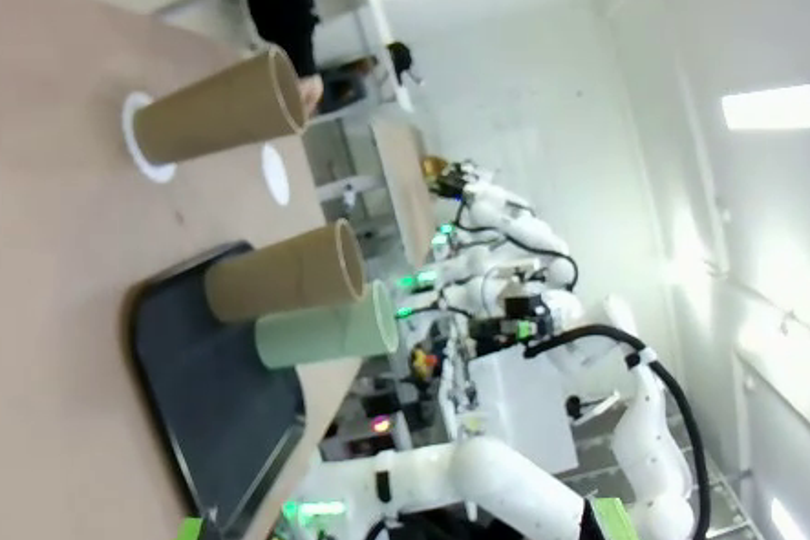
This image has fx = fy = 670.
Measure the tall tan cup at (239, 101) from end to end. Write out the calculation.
True span ≈ 16.7 cm
Edges: (134, 126), (296, 88)
Span in pixels = √((296 − 134)² + (126 − 88)²) = 166 px
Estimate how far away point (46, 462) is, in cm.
41.3
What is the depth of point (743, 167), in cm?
312.0
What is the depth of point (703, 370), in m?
4.475
